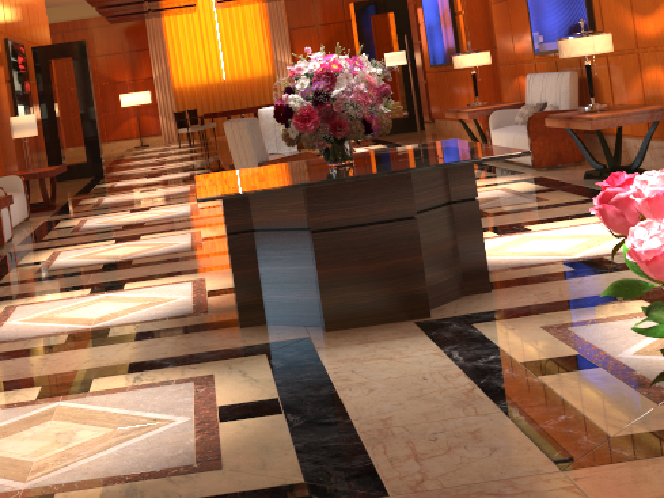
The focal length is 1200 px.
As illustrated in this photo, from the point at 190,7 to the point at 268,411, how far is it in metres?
24.1

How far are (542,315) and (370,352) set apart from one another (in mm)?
869

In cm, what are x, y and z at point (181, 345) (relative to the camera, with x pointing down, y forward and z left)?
(48, 606, 75)

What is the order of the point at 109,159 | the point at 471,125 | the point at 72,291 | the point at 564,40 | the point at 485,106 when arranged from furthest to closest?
the point at 109,159
the point at 471,125
the point at 485,106
the point at 564,40
the point at 72,291

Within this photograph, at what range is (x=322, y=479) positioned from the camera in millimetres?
3836

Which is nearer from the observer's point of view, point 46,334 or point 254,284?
point 254,284

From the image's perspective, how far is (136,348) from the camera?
6127mm

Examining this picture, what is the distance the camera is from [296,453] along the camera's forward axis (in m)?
4.12

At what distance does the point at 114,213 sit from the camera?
540 inches

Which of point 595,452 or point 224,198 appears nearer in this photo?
point 595,452

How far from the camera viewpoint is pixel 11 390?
5.54 m

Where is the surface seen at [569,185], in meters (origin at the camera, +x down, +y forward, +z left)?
(-0.57, 10.70, -2.05)

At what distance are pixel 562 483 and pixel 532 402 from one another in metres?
0.83

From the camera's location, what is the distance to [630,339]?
510cm

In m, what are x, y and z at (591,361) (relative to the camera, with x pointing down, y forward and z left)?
(0.42, 4.84, -0.99)

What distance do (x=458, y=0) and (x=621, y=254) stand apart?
1082 centimetres

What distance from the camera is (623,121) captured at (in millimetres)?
9857

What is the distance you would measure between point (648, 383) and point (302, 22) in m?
29.4

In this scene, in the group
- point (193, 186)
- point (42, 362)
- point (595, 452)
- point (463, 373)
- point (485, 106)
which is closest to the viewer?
point (595, 452)

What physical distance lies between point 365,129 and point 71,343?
1.94 m

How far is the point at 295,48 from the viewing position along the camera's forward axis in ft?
109

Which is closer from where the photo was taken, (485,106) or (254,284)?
(254,284)

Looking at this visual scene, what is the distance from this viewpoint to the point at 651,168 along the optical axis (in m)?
11.1
